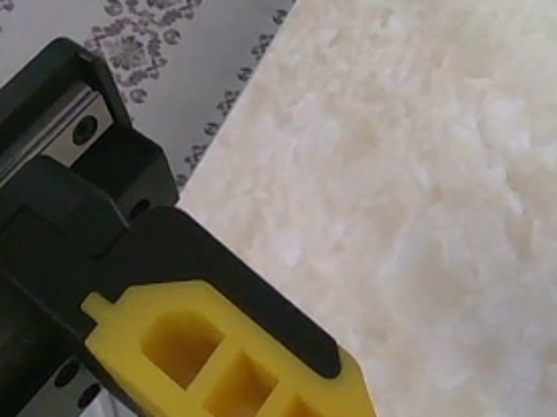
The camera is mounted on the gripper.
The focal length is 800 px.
distance camera point (412, 19)
[m] Answer: The camera is separated from point (412, 19) by 0.505 m.
How far is point (321, 181) to point (237, 183) (m)? Answer: The real-world distance between point (321, 181) and point (237, 183) is approximately 0.099 m.
In this image, which is closer: point (237, 183) or point (321, 181)? Answer: Of the two, point (237, 183) and point (321, 181), the one nearest the camera is point (321, 181).
Distance of point (235, 154) from the lens (m)? Answer: Point (235, 154) lies at roughly 0.622 m from the camera.
camera to point (547, 233) longer than camera to point (381, 150)? Answer: no
Straight-line distance, point (381, 150) to point (235, 154) (m)? Answer: A straight line from point (381, 150) to point (235, 154) would be 0.165 m long.
